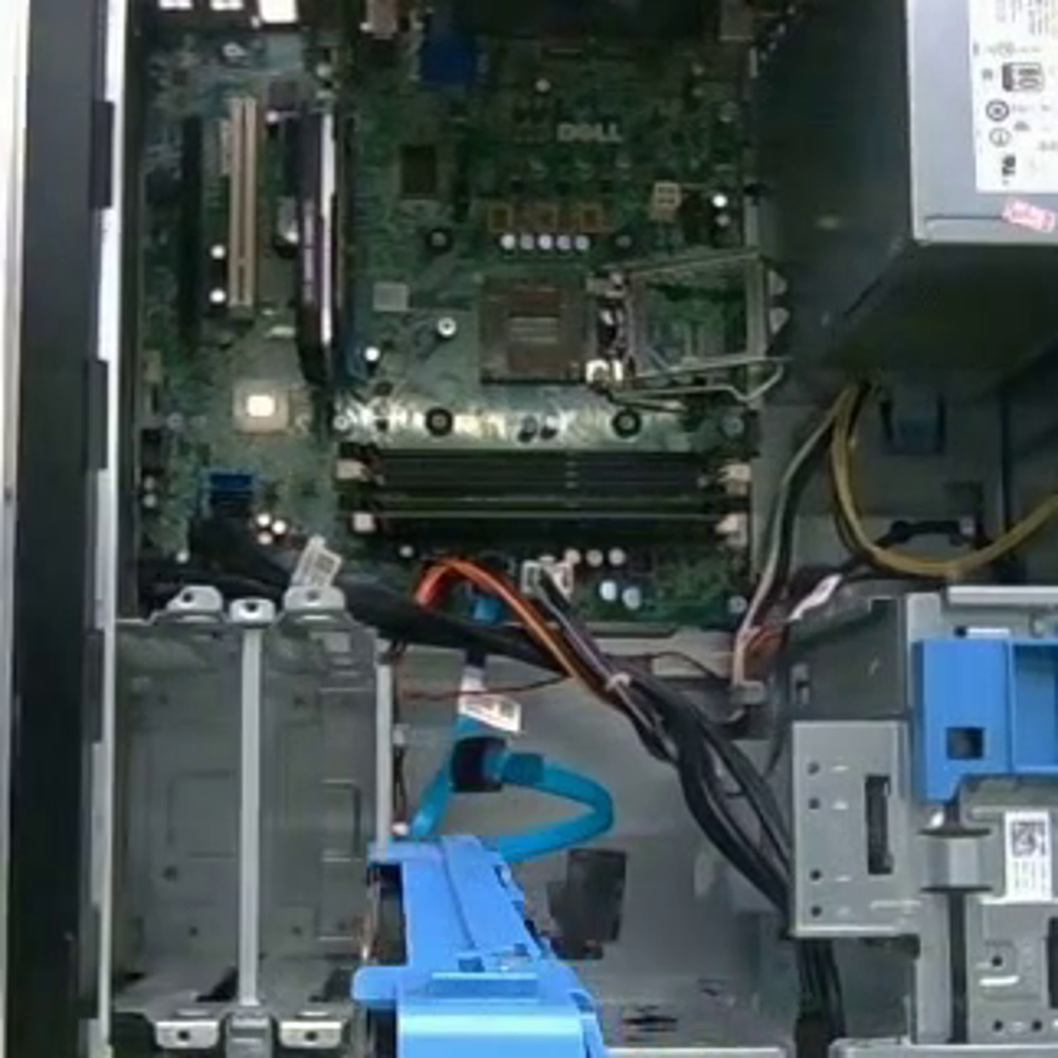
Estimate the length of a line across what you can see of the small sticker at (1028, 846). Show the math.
True size ≈ 2.5 cm
Edge pixels: (1028, 813), (1028, 902)
Size in the image = 902 − 813 = 89 px
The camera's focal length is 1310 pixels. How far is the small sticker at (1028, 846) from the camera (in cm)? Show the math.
Depth = focal length × true size / size in the image = 1310 × 2.5 / 89 = 36.8 cm
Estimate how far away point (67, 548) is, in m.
0.356
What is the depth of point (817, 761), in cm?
36.4
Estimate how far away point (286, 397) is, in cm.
51.7
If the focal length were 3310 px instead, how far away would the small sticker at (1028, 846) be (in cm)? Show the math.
Depth = focal length × true size / size in the image = 3310 × 2.5 / 89 = 93.0 cm
